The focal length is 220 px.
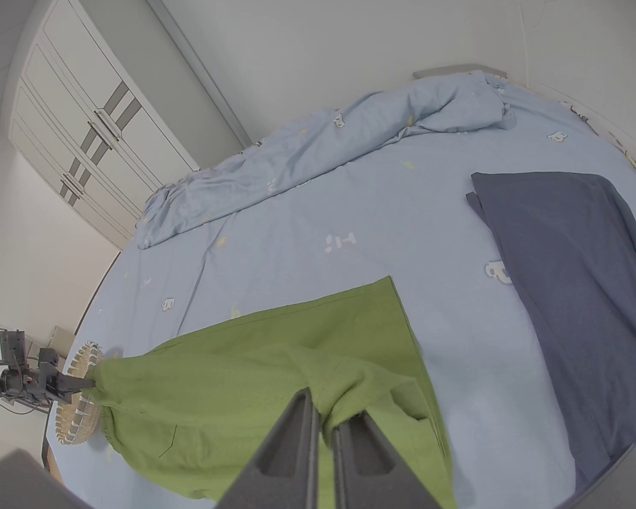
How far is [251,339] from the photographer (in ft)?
0.877

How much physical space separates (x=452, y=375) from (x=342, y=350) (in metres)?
0.112

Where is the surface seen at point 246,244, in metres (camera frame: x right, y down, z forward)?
(-0.145, -0.023, 0.443)

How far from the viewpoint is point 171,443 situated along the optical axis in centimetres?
18.9

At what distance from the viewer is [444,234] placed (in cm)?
27.1

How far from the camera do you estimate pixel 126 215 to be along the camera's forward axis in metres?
1.427

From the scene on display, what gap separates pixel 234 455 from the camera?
0.542 feet

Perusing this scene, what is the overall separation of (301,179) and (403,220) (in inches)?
11.39

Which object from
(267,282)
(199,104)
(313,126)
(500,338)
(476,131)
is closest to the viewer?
(500,338)

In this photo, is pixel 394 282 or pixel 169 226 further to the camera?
pixel 169 226

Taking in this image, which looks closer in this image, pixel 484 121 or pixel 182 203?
pixel 484 121

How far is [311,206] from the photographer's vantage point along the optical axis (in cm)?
43.7

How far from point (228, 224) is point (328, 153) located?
30.0 centimetres

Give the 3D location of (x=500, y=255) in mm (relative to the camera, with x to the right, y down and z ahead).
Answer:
(218, -4, 219)

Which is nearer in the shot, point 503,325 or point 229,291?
point 503,325

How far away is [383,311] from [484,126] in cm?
49.9

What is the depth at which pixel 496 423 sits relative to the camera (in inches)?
4.78

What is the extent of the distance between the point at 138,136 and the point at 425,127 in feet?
4.527

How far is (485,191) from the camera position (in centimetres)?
27.9

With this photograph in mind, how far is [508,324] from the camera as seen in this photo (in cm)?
17.0

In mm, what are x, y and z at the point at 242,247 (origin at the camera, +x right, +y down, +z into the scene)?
(-156, -17, 445)

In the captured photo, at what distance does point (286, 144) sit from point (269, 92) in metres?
0.985

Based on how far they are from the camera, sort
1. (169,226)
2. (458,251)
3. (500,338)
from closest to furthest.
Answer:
1. (500,338)
2. (458,251)
3. (169,226)
